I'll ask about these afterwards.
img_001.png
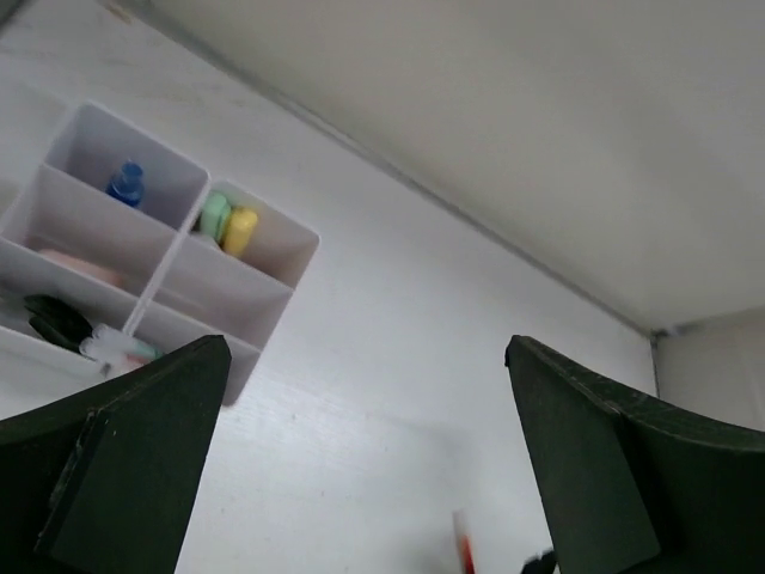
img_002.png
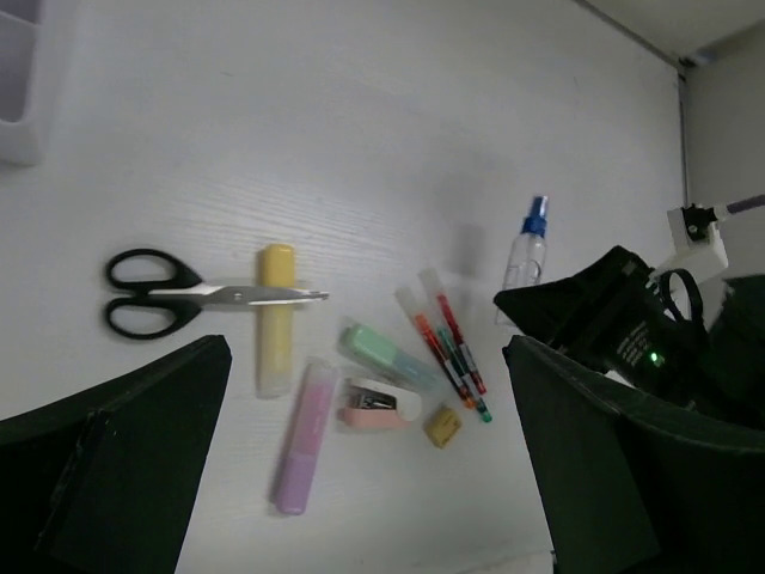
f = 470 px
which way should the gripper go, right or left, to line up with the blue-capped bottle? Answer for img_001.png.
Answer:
Left.
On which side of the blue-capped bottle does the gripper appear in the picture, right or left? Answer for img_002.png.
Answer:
Left.
